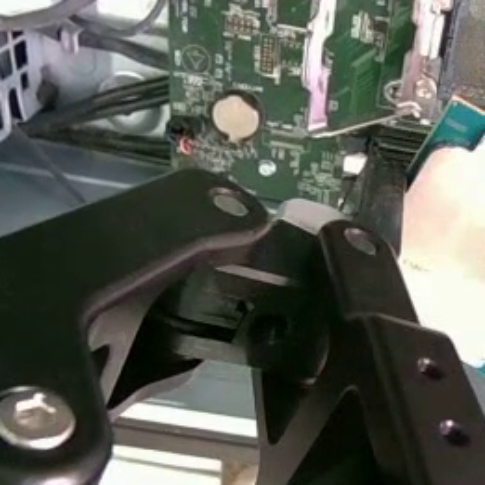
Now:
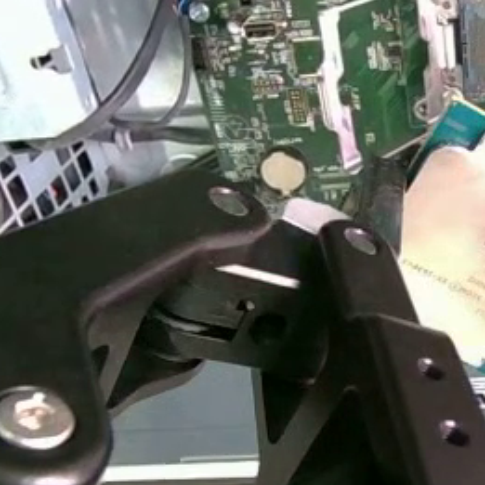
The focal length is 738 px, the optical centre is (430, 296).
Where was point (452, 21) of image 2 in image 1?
[444, 13]
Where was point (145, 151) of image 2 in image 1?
[90, 58]
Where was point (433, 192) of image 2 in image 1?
moved
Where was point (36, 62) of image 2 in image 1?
out of view
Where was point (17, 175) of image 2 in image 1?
out of view
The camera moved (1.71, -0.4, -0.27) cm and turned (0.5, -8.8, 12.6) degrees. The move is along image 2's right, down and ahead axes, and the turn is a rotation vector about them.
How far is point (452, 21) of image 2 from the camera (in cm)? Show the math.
Match in image 1: (444, 13)
Lens distortion: small
With the camera's turn undone = (444, 13) rotated by (-0.5, 8.8, -12.6) degrees = (495, 9)
Shift in x = 495 - 452 = 43 px
Pixels from centre = 495 - 430 = 65 px
Depth = (focal length * move right - pixels from centre * move ahead) / shift = (738 * 1.71 - 65 * (-0.27)) / 43 = (1261.98 - (-17.55)) / 43 = 1279.53 / 43 = 29.8 cm
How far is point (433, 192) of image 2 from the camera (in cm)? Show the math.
Match in image 1: it moved, so can't triangulate
Depth: about 14.1 cm
